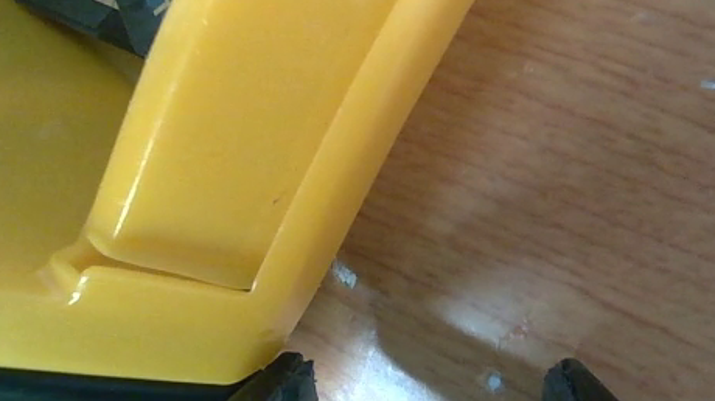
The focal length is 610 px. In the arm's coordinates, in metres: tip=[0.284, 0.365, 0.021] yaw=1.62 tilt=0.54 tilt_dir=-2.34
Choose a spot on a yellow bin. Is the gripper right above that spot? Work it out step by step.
Yellow bin: pixel (149, 230)
Going straight down, the gripper lands at: (455, 361)
Gap right in the image: about -0.018 m
Gap up in the image: about 0.029 m
Image right, in the arm's axes = (cos(yaw), sin(yaw)) = (cos(1.62), sin(1.62)) = (-0.049, 0.999)
Image up, in the arm's axes = (-sin(yaw), cos(yaw)) = (-0.999, -0.049)
Move = gap right * image right + gap up * image up = -0.018 * (-0.049, 0.999) + 0.029 * (-0.999, -0.049) = (-0.028, -0.019) m
Goal = tip + move = (0.284, 0.365) + (-0.028, -0.019) = (0.256, 0.346) m
Length of the move = sqrt((-0.028)^2 + (-0.019)^2) = 0.034 m
Lined up (within 0.02 m)? 0.034 >= 0.02, so no
